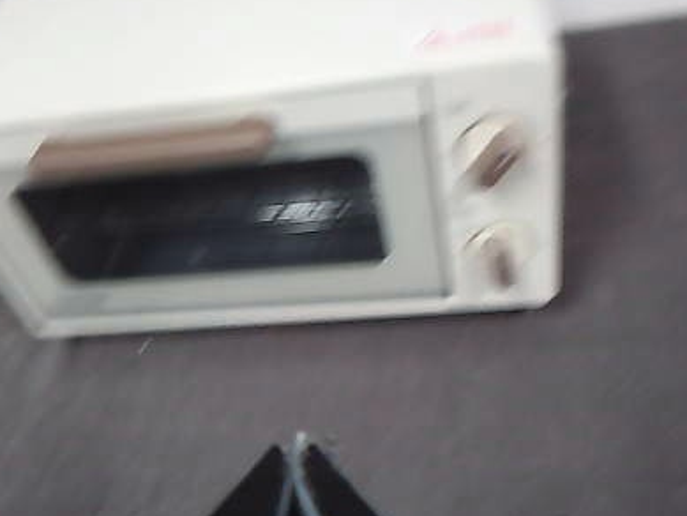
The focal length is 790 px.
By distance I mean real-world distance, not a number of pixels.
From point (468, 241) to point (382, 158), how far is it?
7.7 centimetres

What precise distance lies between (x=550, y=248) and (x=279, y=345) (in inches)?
7.65

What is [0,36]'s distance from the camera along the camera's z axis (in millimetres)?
512

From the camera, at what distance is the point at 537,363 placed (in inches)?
20.05

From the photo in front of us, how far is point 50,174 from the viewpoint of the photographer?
0.420 meters

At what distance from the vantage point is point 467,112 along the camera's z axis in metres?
0.411

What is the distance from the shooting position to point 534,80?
0.395m

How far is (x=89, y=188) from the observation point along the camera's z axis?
18.31 inches

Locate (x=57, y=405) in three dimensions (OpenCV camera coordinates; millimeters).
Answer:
(-200, 103, 543)

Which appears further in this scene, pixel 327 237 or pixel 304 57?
pixel 327 237

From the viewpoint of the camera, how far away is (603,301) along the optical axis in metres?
0.538

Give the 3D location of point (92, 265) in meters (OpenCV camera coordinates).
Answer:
(-0.164, 0.005, 0.512)

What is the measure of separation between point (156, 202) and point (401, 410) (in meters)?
0.198

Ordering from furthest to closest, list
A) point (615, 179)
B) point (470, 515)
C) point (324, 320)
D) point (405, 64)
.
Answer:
1. point (615, 179)
2. point (324, 320)
3. point (470, 515)
4. point (405, 64)

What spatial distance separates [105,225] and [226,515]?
412mm

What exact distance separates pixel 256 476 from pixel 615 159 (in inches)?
22.83

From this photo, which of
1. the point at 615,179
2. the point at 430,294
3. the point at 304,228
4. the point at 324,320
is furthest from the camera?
the point at 615,179

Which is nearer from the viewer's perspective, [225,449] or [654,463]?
[654,463]

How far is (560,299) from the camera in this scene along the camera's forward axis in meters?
0.545

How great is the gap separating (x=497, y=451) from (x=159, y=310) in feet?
0.789

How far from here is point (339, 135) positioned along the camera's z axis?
1.398 feet

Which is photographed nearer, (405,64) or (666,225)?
(405,64)

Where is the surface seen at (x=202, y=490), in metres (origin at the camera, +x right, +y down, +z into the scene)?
(-0.086, 0.142, 0.475)
